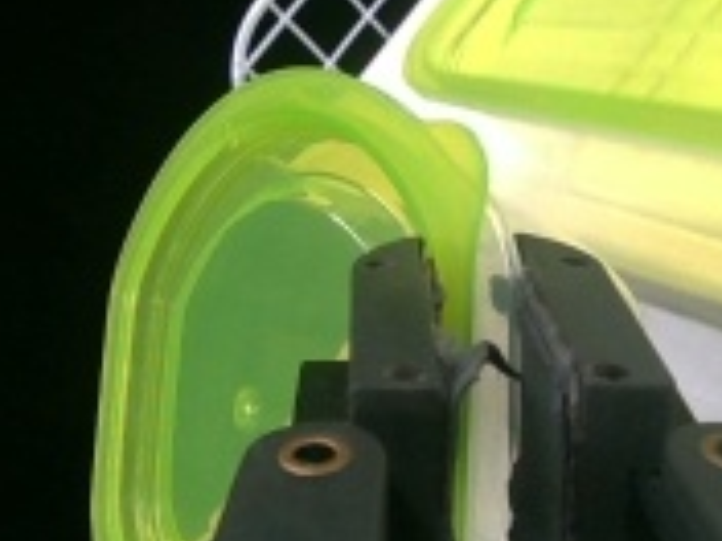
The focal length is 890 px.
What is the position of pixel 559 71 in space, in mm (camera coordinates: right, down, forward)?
(40, -40, 179)

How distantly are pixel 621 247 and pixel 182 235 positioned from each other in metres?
0.099

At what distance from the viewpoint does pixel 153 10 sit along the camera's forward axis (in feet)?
3.720

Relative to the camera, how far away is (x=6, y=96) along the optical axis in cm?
108.3

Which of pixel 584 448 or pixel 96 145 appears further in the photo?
pixel 96 145

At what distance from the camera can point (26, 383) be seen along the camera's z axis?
1185 millimetres

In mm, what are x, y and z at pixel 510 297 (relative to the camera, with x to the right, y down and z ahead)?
(18, 3, 107)

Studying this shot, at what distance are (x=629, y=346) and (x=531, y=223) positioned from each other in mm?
146

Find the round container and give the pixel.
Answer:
[244, 325]

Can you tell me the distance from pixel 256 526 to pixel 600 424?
0.032m

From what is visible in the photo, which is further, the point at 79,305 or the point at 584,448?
the point at 79,305

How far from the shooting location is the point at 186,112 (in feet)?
3.901

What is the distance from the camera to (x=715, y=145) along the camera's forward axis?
131mm

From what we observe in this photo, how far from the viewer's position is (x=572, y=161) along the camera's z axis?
230mm

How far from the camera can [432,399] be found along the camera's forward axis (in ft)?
0.264

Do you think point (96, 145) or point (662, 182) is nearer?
point (662, 182)

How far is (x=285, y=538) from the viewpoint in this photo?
2.54 inches
